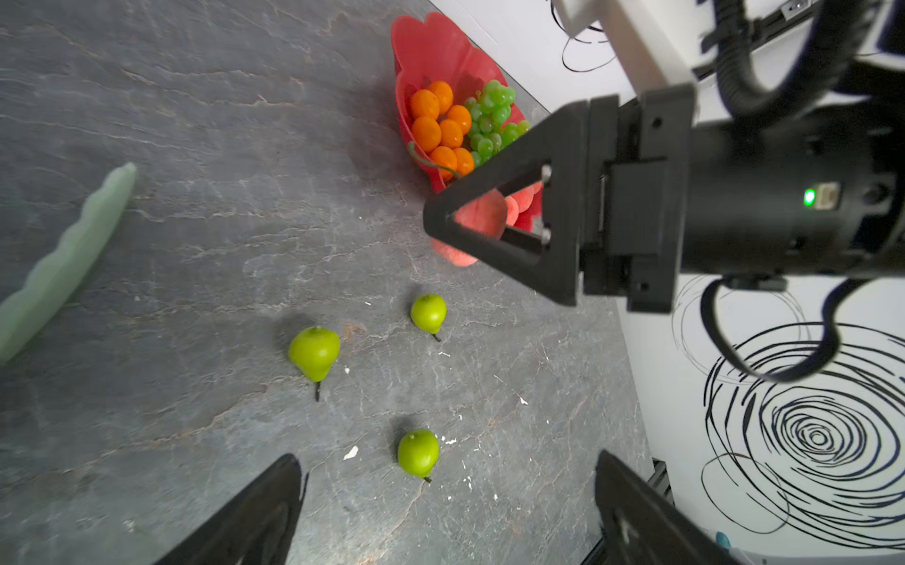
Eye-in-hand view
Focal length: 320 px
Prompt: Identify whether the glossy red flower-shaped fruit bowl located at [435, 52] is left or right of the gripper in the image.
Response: left

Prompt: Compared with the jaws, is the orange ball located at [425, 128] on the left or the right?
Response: left

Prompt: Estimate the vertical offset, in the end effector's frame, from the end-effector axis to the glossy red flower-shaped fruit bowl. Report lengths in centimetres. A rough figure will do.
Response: up by 15 cm

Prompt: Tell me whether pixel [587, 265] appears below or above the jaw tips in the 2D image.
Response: above

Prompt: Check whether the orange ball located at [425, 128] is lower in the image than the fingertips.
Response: no

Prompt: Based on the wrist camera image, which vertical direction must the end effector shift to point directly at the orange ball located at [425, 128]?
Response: up

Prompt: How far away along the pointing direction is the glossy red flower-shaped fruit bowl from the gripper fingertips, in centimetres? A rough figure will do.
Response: 37 cm

